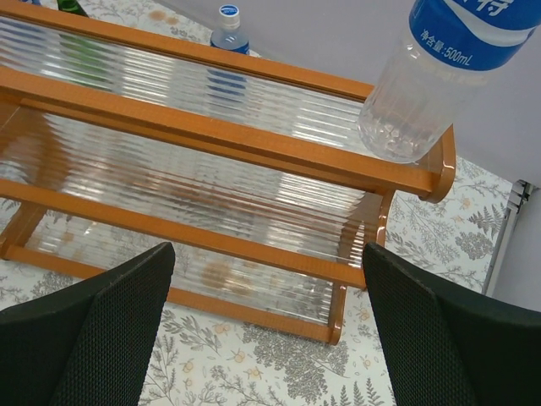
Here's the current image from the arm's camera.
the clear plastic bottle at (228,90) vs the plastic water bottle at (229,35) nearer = the clear plastic bottle
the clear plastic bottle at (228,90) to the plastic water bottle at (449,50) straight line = 7 inches
